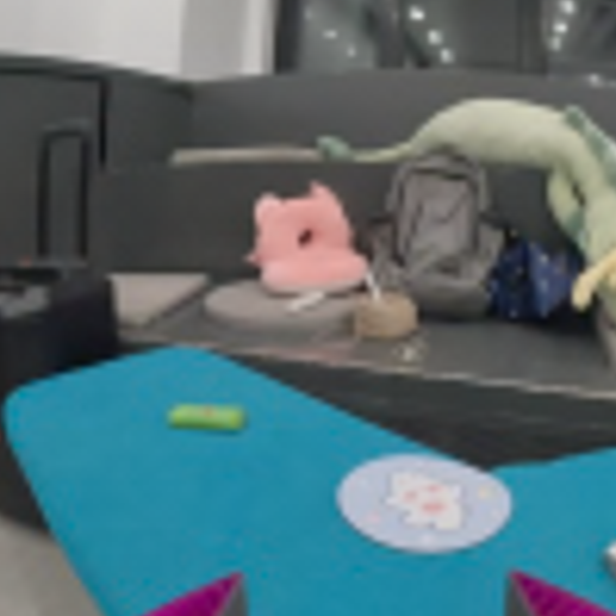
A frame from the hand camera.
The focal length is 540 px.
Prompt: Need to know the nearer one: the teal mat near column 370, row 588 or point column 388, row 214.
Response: teal mat near column 370, row 588

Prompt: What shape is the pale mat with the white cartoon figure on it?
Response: It is round.

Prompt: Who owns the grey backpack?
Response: The photo can't tell us that.

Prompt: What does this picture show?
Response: A blue table surface with a few small items on it stands in front of a dark bench holding a backpack, a pink plush item and a long green stuffed toy.

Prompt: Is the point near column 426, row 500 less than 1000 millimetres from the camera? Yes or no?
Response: Yes.

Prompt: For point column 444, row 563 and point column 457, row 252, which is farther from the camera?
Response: point column 457, row 252

